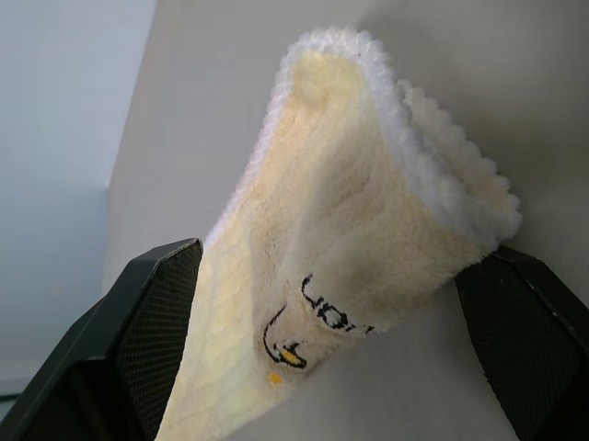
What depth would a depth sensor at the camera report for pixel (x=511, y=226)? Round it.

about 3in

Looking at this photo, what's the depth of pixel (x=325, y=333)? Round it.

about 4in

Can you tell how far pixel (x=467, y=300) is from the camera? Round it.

about 3in

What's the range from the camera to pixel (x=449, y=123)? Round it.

about 4in

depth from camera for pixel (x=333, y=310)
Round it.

about 3in

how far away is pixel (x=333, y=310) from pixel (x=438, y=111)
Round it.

about 2in

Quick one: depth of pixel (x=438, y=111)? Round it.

about 4in

